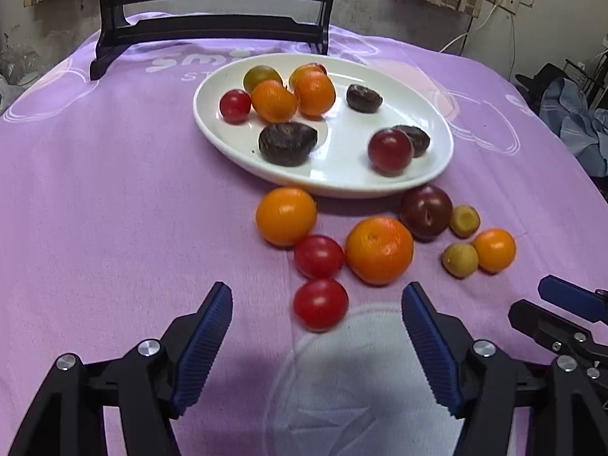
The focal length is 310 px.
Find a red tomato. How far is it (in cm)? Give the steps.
Pixel: (321, 300)
Edge pixels: (300, 320), (342, 287)
Size in pixels = sqrt((342 - 300)^2 + (320 - 287)^2) = 53 px
Real size: about 2.9 cm
Distance from the camera = focal length * real size / size in pixels = 310 * 2.9 / 53 = 17.0 cm
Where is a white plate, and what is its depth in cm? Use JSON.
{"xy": [338, 169], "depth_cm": 25.8}
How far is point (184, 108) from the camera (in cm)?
28.9
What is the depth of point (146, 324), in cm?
15.0
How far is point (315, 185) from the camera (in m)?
0.197
